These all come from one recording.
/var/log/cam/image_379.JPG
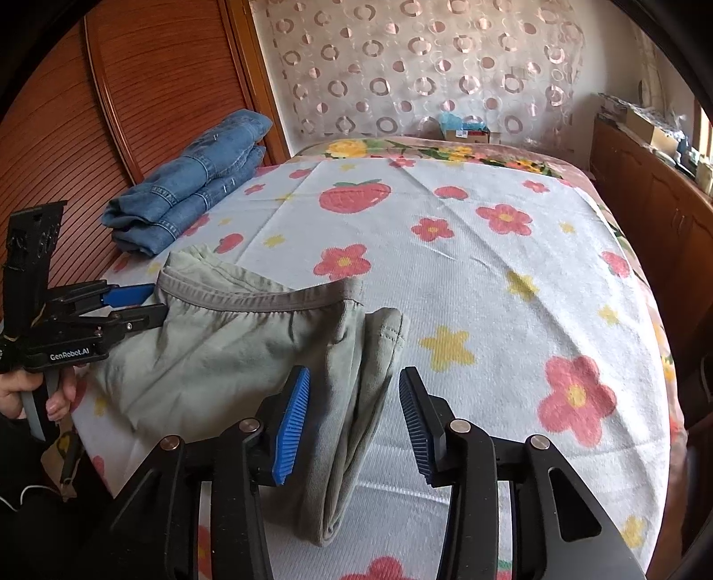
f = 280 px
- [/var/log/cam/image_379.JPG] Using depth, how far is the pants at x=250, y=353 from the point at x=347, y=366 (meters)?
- about 0.064 meters
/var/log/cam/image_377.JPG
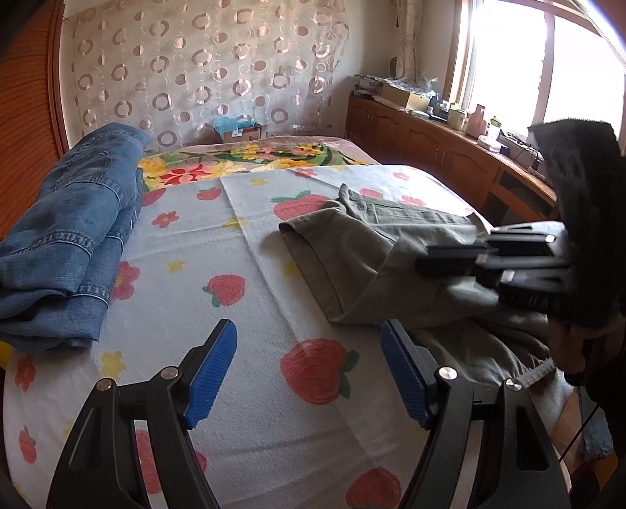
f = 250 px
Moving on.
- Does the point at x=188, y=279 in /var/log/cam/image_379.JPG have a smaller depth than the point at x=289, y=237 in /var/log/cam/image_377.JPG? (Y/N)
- Y
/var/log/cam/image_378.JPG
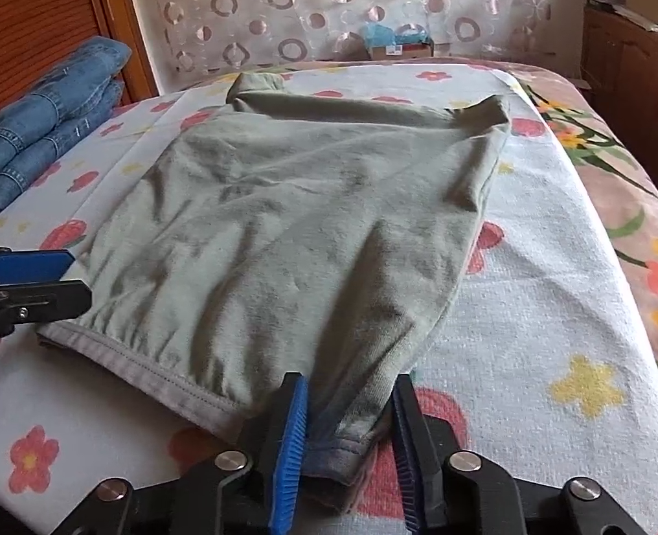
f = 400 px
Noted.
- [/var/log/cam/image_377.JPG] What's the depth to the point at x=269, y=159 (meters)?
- about 1.075 meters
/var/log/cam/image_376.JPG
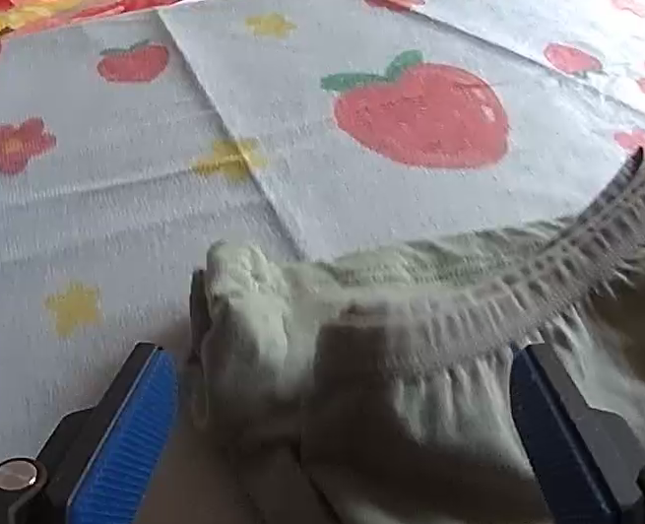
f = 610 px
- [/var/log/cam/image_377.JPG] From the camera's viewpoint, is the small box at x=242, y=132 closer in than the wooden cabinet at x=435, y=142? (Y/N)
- N
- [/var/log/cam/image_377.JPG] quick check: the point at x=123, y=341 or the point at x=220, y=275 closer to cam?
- the point at x=123, y=341
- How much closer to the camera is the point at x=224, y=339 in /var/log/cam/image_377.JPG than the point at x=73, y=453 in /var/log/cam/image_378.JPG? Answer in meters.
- 0.054 meters
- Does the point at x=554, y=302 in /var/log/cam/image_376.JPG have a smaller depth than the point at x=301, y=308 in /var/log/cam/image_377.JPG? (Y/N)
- Y
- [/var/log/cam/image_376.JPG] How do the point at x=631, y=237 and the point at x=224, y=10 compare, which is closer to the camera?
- the point at x=631, y=237
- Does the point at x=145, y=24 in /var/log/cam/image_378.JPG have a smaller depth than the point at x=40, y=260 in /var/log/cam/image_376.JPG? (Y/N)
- N
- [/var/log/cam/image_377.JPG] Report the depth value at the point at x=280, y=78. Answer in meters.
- about 1.602 meters
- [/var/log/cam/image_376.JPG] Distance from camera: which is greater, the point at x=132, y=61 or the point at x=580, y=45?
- the point at x=580, y=45
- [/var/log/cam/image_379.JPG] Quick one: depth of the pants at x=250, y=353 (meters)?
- about 0.156 meters
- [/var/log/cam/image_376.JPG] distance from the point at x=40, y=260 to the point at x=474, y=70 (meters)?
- about 0.209 meters
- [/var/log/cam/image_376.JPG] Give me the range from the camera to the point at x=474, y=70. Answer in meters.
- about 0.275 meters
